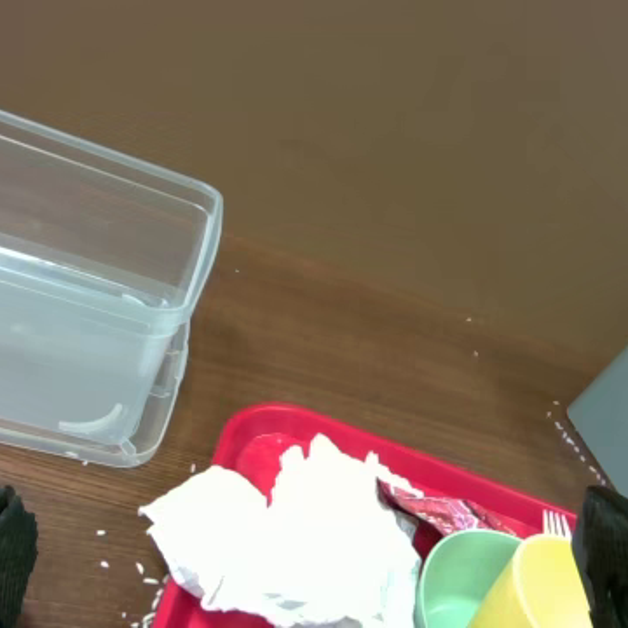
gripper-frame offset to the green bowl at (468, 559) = right by 0.087 meters / down by 0.174 meters / forward by 0.140 meters
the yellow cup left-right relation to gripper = right
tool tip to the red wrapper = 0.270 meters
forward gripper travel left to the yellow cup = 0.106 meters
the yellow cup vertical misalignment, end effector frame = down by 0.158 meters
